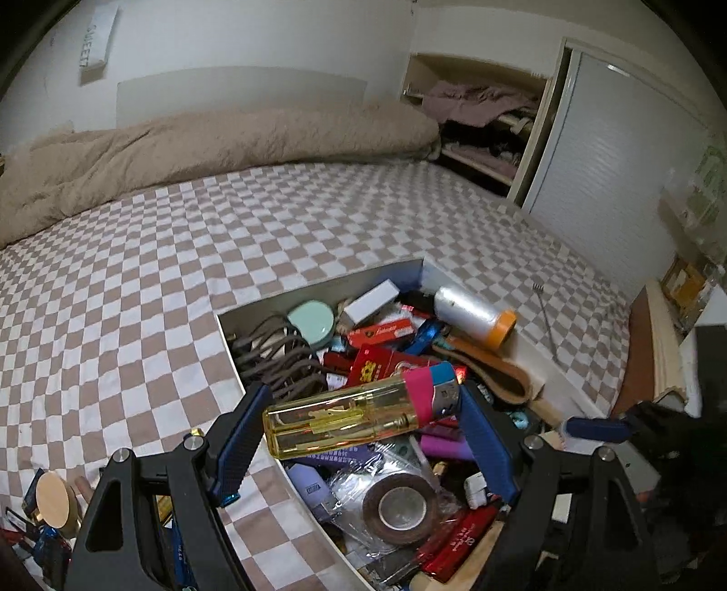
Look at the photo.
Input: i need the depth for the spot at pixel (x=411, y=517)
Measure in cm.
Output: It's 13.4 centimeters away.
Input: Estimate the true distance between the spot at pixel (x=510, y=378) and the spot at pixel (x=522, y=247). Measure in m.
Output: They're about 0.637 meters apart.
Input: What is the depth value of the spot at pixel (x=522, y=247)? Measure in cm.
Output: It's 71.1 centimeters away.
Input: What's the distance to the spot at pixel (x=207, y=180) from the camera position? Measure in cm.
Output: That's 70.9 centimeters.
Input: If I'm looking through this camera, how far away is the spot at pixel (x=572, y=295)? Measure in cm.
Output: 55.7 centimeters, roughly.
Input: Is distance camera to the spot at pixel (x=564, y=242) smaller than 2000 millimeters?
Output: yes
